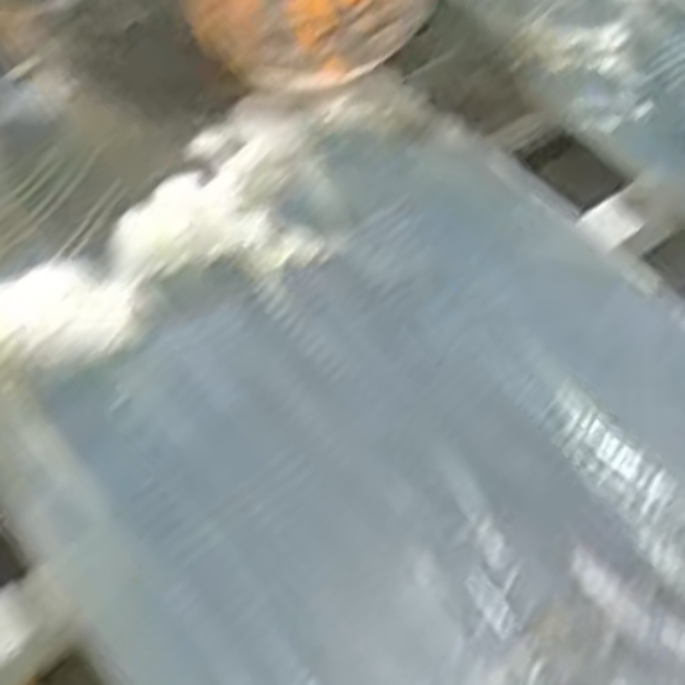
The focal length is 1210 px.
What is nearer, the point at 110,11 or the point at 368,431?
the point at 368,431

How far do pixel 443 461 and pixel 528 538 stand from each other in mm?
74

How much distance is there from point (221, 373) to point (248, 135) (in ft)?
0.701

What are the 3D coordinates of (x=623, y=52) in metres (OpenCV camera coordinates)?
(0.230, -0.237, 0.968)

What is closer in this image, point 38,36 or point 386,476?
point 386,476

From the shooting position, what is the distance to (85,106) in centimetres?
98.3

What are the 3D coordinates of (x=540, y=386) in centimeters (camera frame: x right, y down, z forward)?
(12.7, 2.8, 77.9)

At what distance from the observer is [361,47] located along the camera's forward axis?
3.089 ft

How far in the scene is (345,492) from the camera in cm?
75.5

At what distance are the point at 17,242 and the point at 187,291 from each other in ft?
0.501

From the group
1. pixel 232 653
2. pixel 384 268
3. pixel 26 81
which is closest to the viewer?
pixel 232 653

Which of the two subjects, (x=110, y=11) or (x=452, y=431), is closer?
(x=452, y=431)

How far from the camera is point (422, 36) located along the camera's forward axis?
100.3 centimetres

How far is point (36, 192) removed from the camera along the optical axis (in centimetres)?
94.2

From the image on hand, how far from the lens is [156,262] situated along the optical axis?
2.845 ft

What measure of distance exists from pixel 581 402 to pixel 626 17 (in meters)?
0.402

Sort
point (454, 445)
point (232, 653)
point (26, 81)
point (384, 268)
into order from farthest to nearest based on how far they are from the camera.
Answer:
point (26, 81), point (384, 268), point (454, 445), point (232, 653)

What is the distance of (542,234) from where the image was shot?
2.781ft

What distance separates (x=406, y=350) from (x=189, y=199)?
8.46 inches

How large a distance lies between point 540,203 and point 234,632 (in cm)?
37.5

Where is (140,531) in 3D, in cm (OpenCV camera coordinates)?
(-12.1, 11.3, 74.6)

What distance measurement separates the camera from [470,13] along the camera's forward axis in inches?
41.69

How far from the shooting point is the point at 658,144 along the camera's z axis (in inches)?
35.52
